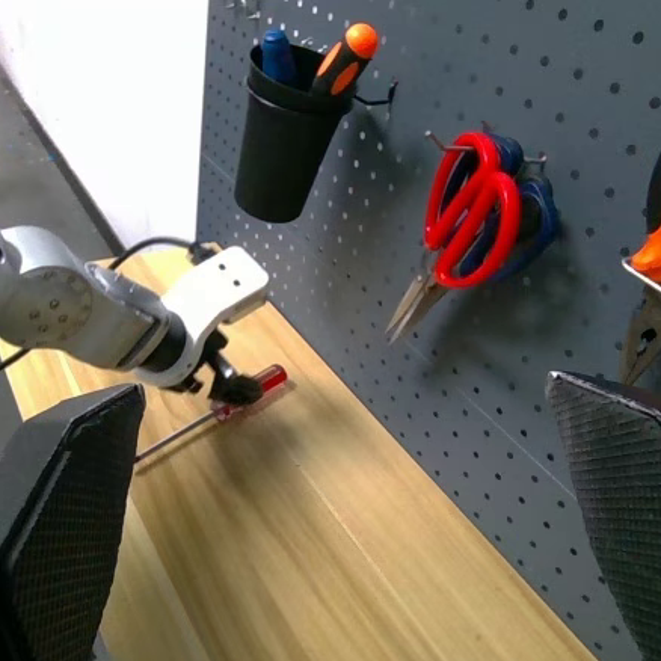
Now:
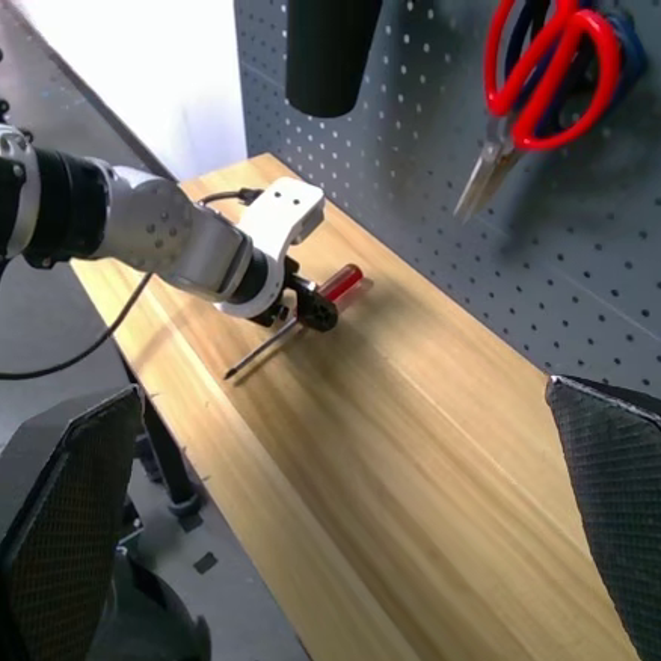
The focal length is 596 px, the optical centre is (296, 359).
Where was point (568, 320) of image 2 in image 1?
[478, 452]
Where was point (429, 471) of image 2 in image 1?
[324, 592]
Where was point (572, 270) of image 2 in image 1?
[486, 405]
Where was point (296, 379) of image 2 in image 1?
[202, 476]
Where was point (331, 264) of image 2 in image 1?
[257, 361]
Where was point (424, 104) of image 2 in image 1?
[366, 225]
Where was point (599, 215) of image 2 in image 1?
[515, 356]
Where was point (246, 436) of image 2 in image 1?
[137, 531]
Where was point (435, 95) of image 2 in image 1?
[376, 219]
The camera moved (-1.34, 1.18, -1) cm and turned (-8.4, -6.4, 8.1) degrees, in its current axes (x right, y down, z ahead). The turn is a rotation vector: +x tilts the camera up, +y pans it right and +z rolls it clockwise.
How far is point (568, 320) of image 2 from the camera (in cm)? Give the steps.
In image 1: (478, 452)
Lens distortion: small
Without the rotation = (478, 452) rotated by (8.4, 6.4, -8.1) degrees = (557, 334)
Disparity in y = 334 - 320 = 14 px
Pixels from centre = 334 - 359 = -25 px
Depth = (focal length * move down - pixels from centre * move ahead) / disparity = (596 * 1.18 - (-25) * (-1)) / 14 = (703.28 - 25) / 14 = 678.28 / 14 = 48.4 cm
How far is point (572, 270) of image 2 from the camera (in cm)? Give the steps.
In image 1: (486, 405)
Lens distortion: small
Without the rotation = (486, 405) rotated by (8.4, 6.4, -8.1) degrees = (561, 284)
Disparity in y = 284 - 270 = 14 px
Pixels from centre = 284 - 359 = -75 px
Depth = (focal length * move down - pixels from centre * move ahead) / disparity = (596 * 1.18 - (-75) * (-1)) / 14 = (703.28 - 75) / 14 = 628.28 / 14 = 44.9 cm
